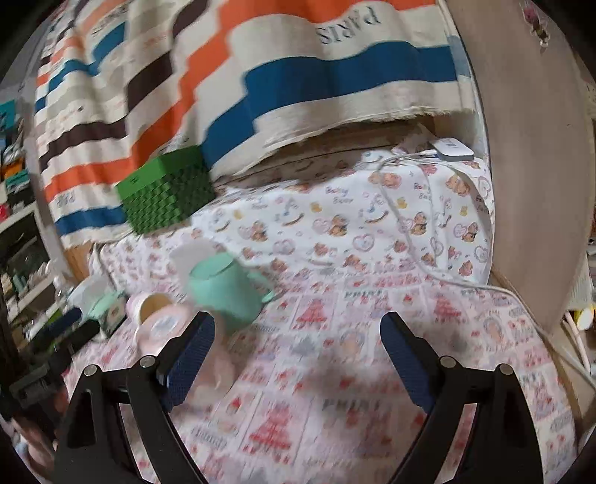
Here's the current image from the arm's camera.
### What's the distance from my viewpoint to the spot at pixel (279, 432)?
Close to 0.155 meters.

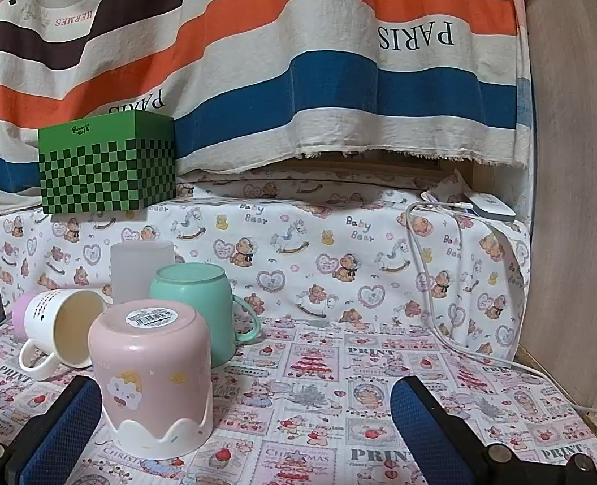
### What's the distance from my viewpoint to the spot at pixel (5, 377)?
Close to 0.231 meters.

